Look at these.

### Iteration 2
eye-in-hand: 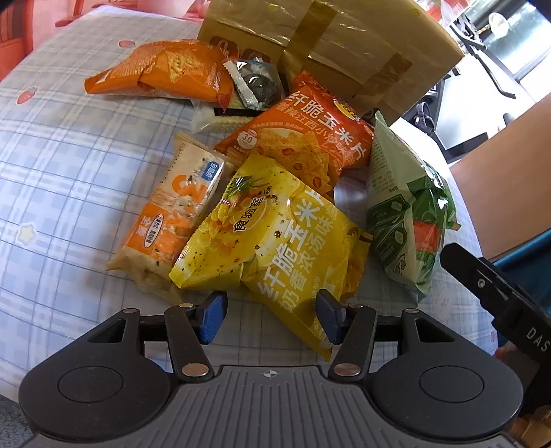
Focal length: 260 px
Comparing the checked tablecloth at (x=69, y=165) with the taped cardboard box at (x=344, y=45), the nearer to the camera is the checked tablecloth.
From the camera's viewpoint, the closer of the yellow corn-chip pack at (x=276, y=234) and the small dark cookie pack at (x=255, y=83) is the yellow corn-chip pack.
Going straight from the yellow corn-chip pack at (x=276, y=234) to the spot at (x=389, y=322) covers 3.2 inches.

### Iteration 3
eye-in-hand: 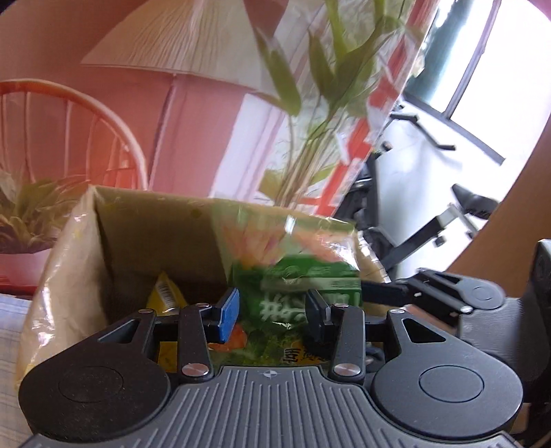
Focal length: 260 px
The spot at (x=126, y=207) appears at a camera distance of 8.3 inches.
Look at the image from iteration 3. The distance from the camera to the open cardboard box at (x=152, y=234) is 9.2 inches.
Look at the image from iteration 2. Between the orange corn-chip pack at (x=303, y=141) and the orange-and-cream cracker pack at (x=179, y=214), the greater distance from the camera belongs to the orange corn-chip pack.
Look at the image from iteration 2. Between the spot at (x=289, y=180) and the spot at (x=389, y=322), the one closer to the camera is the spot at (x=389, y=322).
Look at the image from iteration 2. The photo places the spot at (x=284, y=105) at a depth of 8.1 inches.
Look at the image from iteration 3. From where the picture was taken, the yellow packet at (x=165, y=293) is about 10.1 inches away.
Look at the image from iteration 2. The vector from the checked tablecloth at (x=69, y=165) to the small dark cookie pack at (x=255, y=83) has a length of 7.3 inches.
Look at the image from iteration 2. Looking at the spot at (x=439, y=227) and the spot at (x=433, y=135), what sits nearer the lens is the spot at (x=439, y=227).
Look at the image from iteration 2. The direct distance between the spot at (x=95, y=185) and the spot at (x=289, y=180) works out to 5.9 inches.
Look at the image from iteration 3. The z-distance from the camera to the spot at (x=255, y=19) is 9.3 inches.
